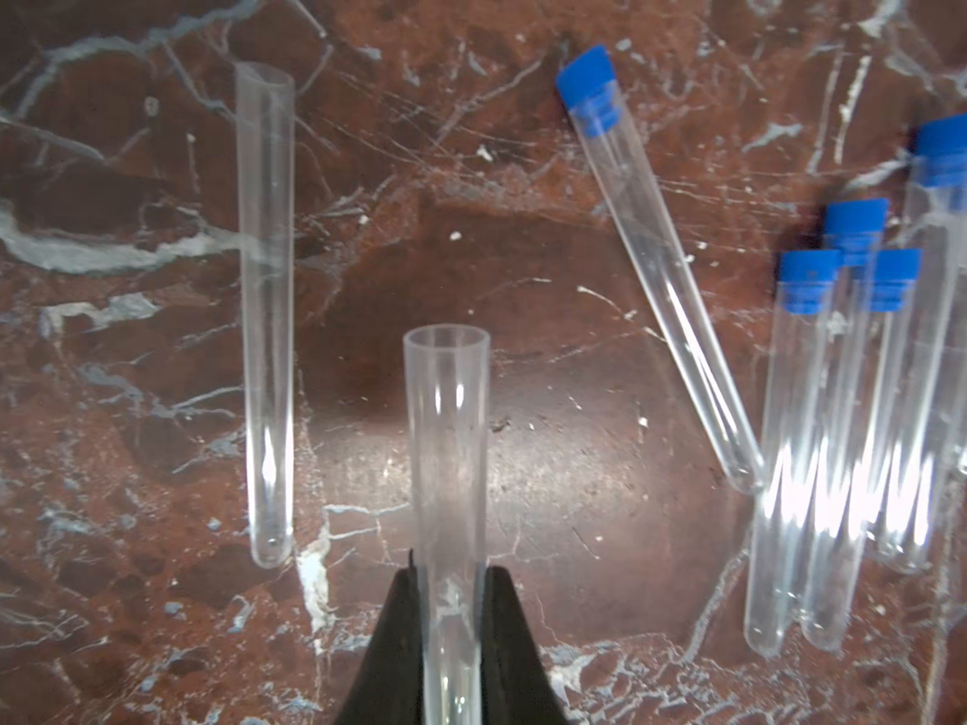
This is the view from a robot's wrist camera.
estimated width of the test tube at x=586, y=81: 1.8 cm
